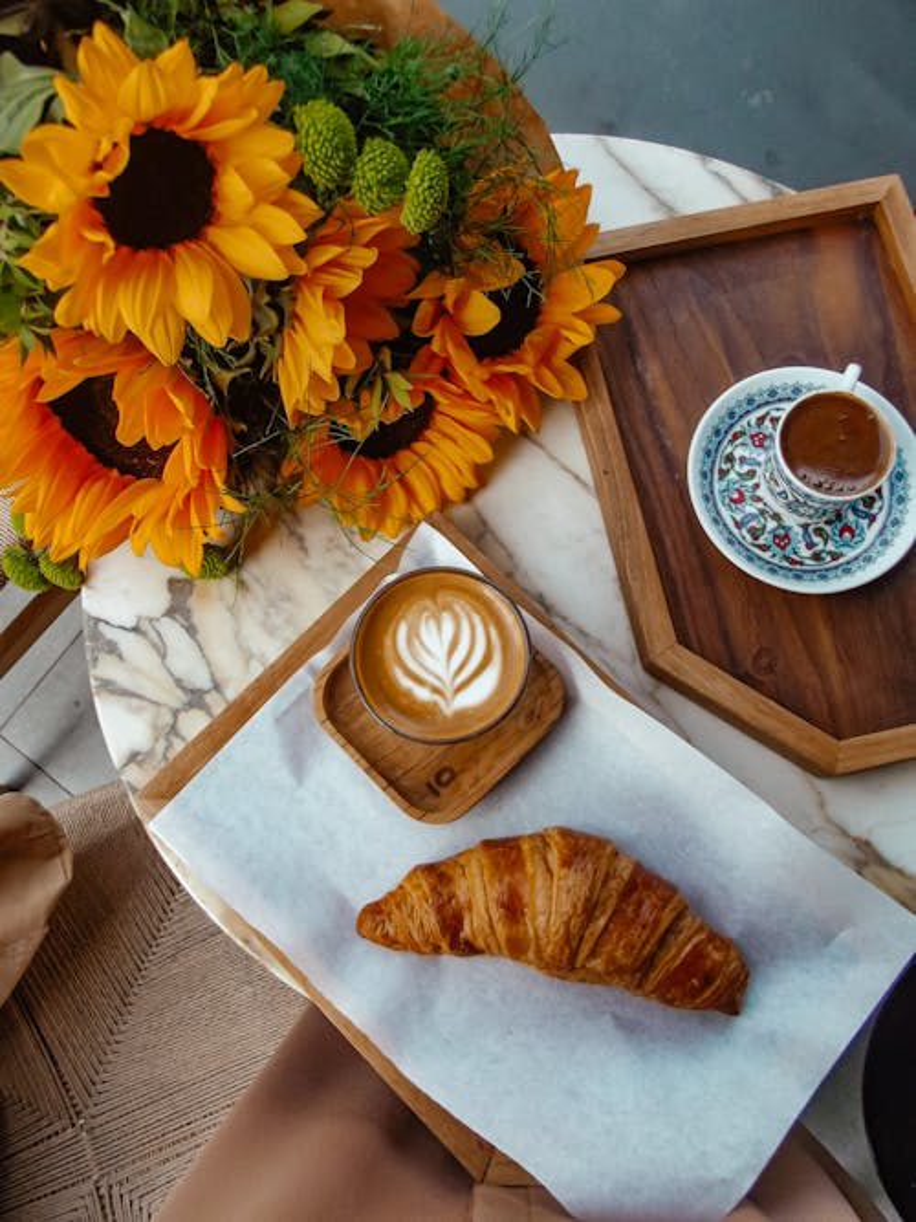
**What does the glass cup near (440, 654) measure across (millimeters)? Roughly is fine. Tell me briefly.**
For the glass cup near (440, 654), the width is 84 millimetres.

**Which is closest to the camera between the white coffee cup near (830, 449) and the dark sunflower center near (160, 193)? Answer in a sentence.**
Looking at the white coffee cup near (830, 449) and the dark sunflower center near (160, 193), the camera sits closer to the dark sunflower center.

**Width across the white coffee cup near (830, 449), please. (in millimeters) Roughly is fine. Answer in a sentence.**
Edge to edge, the white coffee cup near (830, 449) spans 56 millimetres.

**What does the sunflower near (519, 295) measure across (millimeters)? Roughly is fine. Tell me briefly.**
The sunflower near (519, 295) measures 111 millimetres across.

